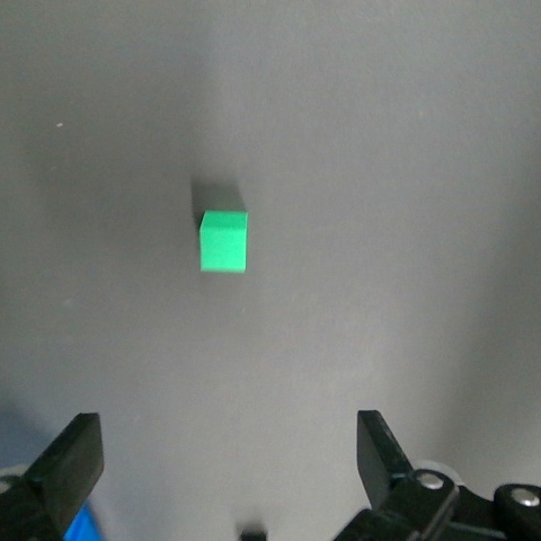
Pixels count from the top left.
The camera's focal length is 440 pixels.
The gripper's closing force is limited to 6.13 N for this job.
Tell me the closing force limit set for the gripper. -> The closing force limit is 6.13 N.
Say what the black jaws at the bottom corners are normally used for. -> Gripping and holding objects
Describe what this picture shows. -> A small green cube sits on a plain grey surface, with the black fingers of a gripper at the bottom corners, a bit of something blue at the lower left and a small dark object at the bottom edge.
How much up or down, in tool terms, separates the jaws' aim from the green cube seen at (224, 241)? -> Roughly 7.3 centimeters up.
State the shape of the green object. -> It is shaped like a cube.
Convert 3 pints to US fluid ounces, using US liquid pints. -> 3 US liquid pints is 48 US fluid ounces.
